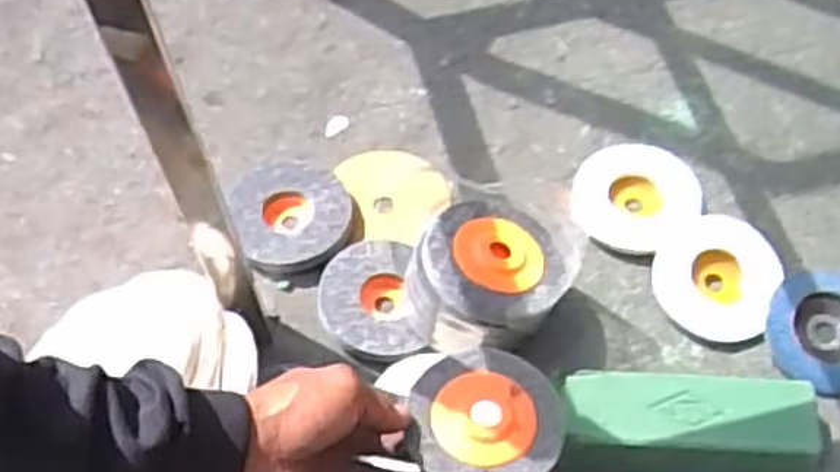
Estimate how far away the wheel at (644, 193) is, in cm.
73.7
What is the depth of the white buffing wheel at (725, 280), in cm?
70.1
